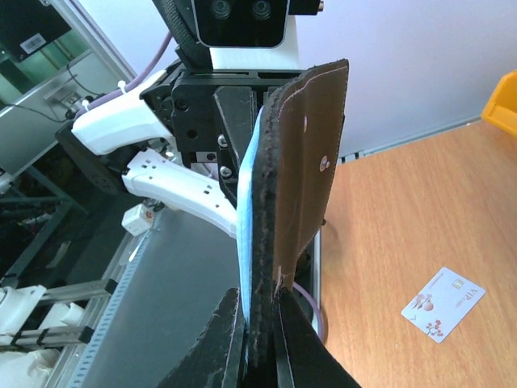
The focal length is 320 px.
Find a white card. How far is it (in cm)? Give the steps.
Pixel: (446, 299)
Endpoints: (419, 328), (464, 278)
Apparent size = √((464 - 419)² + (328 - 278)²) = 67 px
Real size ≈ 8.4 cm
Distance from the camera = focal length · real size / apparent size = 320 · 8.4 / 67 = 40.1 cm
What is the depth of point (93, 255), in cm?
276.9
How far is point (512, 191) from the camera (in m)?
0.430
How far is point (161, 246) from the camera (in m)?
0.776
